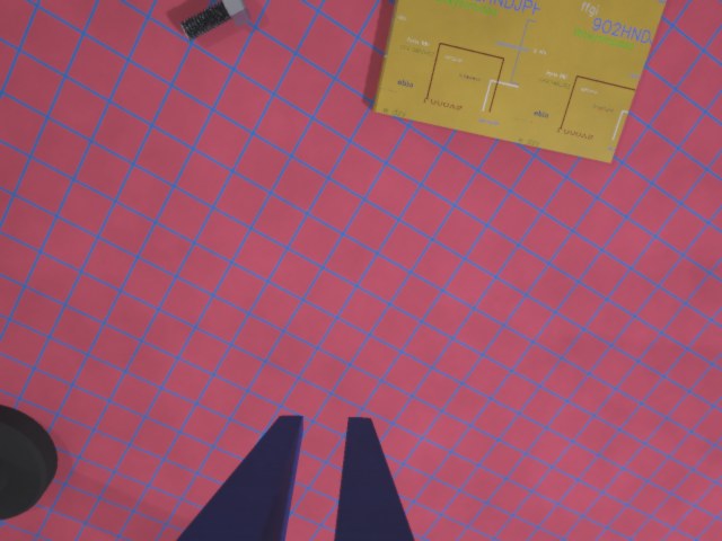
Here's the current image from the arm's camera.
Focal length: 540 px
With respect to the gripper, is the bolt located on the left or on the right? left
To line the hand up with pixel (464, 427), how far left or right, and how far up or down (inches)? 3.3 to the right, 6.6 down
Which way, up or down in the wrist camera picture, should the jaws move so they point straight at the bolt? up
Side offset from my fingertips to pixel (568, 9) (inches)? 5.0 to the right
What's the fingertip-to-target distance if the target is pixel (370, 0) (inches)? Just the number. 10.9
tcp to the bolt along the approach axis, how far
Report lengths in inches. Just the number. 8.6
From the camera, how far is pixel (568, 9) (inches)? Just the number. 12.7
